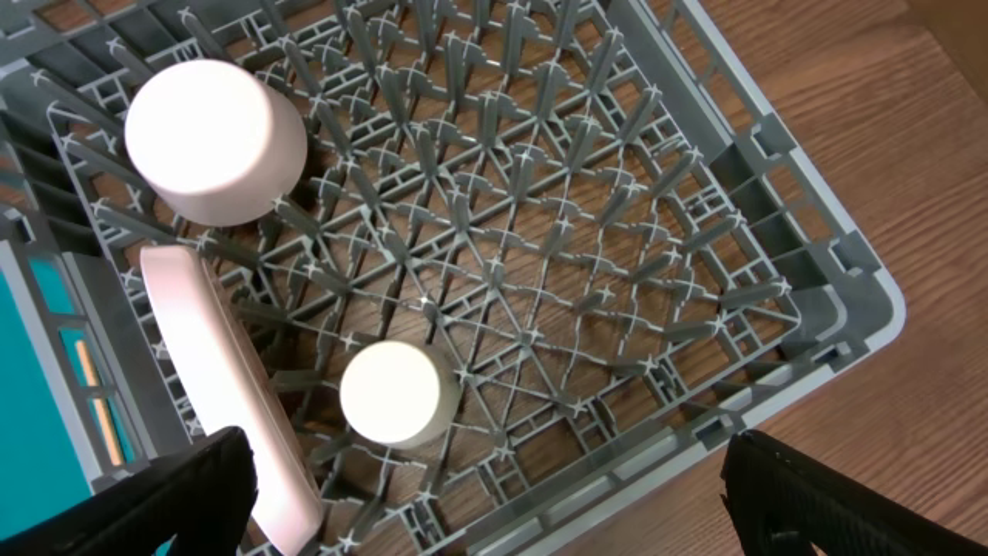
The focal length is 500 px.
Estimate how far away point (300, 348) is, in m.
0.401
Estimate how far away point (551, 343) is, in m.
0.397
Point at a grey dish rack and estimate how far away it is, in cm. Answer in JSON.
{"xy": [513, 201], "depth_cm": 41.2}
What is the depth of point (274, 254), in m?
0.404
